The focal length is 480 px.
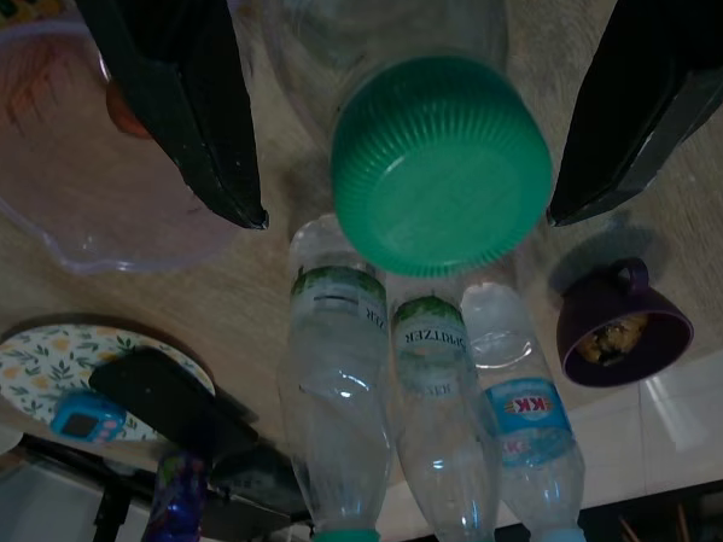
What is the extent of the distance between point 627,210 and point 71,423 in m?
0.509

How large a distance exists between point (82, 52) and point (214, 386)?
12.35 inches

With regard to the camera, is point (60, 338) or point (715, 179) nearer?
point (715, 179)

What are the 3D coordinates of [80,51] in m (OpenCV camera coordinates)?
(-0.136, -0.107, 0.235)

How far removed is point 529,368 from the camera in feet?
1.027

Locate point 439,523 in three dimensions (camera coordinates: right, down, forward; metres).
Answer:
(0.039, 0.124, 0.232)

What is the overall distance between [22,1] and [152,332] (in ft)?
0.919

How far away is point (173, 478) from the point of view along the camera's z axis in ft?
1.689

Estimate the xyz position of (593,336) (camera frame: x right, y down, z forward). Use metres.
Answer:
(0.174, 0.049, 0.356)

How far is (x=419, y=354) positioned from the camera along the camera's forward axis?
29.6cm

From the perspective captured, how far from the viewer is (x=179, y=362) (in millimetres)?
433

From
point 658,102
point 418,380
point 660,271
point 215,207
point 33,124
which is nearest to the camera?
point 658,102

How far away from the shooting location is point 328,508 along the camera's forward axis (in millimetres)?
208

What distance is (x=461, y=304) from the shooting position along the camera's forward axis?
0.357 metres

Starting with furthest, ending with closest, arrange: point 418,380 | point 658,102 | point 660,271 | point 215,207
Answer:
point 660,271, point 418,380, point 215,207, point 658,102

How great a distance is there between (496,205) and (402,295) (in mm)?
247

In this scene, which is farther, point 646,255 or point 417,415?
point 646,255

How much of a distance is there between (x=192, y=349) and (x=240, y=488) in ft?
0.673

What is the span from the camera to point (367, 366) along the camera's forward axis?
0.806ft

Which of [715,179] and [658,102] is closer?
[658,102]

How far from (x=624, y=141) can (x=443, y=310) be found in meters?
0.239

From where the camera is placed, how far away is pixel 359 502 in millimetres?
210

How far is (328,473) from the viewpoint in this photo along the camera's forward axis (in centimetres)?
21.4
